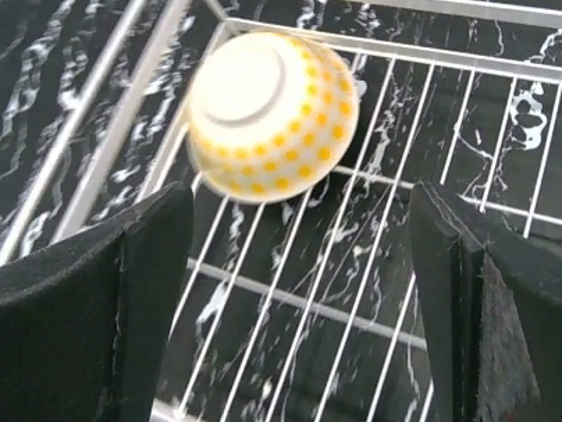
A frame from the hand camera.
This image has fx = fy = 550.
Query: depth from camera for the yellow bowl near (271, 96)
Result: ~316 mm.
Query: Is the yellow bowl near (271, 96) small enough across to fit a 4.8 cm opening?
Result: No.
